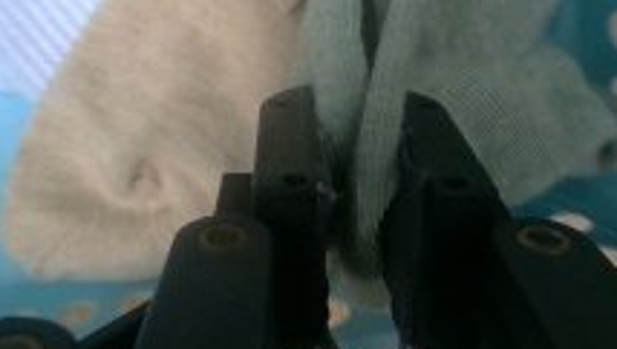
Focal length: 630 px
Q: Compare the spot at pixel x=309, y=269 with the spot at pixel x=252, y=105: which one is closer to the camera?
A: the spot at pixel x=309, y=269
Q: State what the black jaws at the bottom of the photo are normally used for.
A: They are used for gripping and picking up objects.
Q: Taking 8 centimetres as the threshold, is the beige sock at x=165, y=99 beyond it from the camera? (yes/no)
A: yes
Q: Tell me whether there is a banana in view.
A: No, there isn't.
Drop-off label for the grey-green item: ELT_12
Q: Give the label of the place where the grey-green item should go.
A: The grey-green item should go to ELT_12.
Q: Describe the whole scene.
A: A black two-jawed gripper is closing around a piece of grey-green knitted fabric that looks like a sock. A beige sock lies to its left. Beneath them is a blue surface with pale spots, and a whitish striped material shows in the top left corner.
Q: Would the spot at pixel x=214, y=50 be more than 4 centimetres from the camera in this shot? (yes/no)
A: yes
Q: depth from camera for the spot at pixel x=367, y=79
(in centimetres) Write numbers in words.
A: ten centimetres
